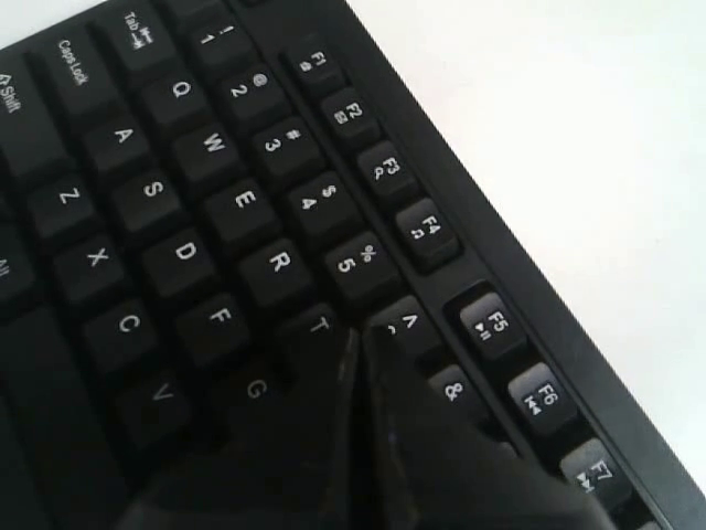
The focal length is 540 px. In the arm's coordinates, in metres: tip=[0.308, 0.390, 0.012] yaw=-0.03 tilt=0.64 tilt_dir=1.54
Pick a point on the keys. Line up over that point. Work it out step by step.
Keys: at (182, 253)
Going straight down, the gripper lands at: (358, 395)
Gap right in the picture ≈ -0.044 m
Gap up in the picture ≈ 0.033 m
Picture right, in the arm's axes = (cos(yaw), sin(yaw)) = (cos(-0.03), sin(-0.03)) = (1.000, -0.030)
Picture up, in the arm's axes = (-sin(yaw), cos(yaw)) = (0.030, 1.000)
Move = gap right × picture right + gap up × picture up = -0.044 × (1.000, -0.030) + 0.033 × (0.030, 1.000) = (-0.043, 0.034) m
New position = tip + move = (0.308, 0.390) + (-0.043, 0.034) = (0.265, 0.424) m
Length of the move = √((-0.043)² + 0.034²) = 0.055 m
Already lined up (within 0.02 m)? 0.055 ≥ 0.02, so no
